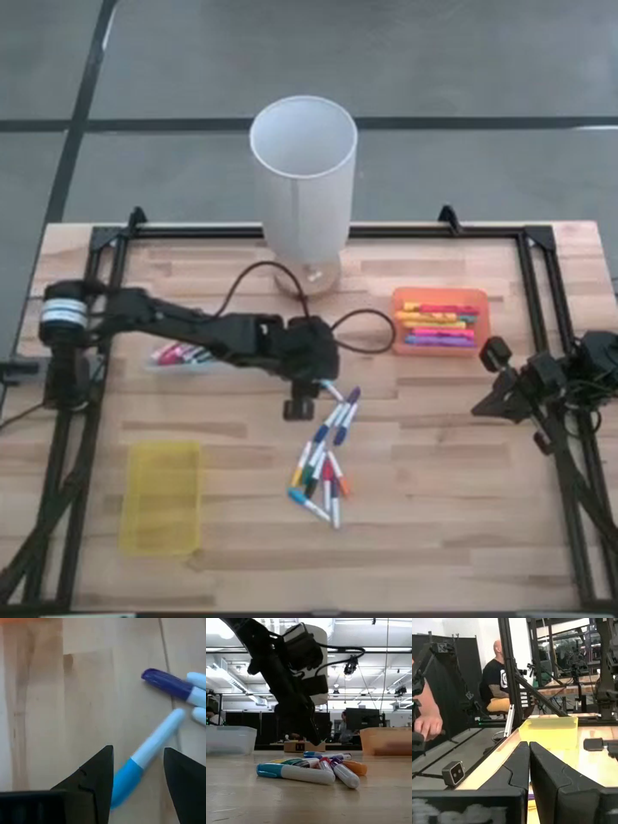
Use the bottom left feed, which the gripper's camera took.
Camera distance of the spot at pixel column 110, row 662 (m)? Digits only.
0.155
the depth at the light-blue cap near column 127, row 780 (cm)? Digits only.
12.6
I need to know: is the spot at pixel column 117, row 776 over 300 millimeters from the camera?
no
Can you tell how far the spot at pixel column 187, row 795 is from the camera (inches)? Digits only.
2.8
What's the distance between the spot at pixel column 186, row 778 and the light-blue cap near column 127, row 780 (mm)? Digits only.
58
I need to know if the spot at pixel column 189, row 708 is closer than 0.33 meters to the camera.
yes
